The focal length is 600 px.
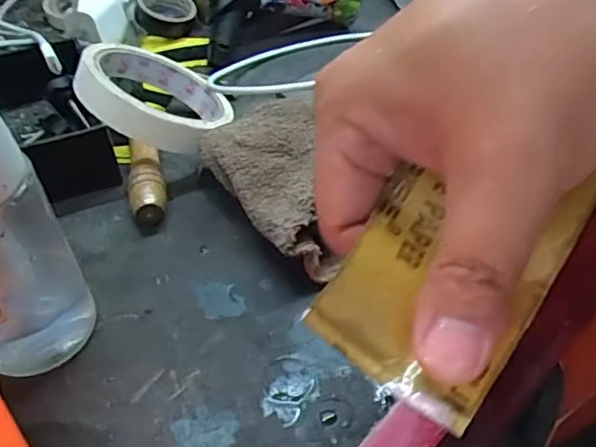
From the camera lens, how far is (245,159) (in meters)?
0.314

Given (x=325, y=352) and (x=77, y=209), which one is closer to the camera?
(x=325, y=352)

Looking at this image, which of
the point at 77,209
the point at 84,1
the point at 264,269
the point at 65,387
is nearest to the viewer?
the point at 65,387

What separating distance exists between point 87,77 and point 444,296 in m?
0.261

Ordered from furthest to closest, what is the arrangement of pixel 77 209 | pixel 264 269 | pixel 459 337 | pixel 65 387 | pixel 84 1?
pixel 84 1 → pixel 77 209 → pixel 264 269 → pixel 65 387 → pixel 459 337

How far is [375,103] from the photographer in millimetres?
164

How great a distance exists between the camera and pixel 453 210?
0.158m

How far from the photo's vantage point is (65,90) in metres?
0.398

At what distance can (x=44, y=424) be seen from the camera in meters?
0.250

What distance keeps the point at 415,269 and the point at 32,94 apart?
1.164ft

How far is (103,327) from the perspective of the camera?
0.943 feet

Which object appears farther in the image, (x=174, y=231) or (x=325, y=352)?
(x=174, y=231)

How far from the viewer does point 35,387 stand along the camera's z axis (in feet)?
0.865

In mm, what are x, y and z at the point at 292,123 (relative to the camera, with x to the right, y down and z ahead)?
(-3, -52, 312)

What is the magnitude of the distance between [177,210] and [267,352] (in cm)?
11.2

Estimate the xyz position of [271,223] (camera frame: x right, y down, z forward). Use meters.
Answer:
(-0.013, 0.000, 0.292)

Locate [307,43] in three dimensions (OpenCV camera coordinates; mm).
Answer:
(8, -143, 479)

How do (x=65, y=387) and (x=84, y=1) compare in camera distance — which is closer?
(x=65, y=387)

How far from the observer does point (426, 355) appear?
15.2 centimetres

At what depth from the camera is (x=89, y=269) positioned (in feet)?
1.031

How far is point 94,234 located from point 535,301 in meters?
0.247

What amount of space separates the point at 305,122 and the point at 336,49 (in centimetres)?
19.8
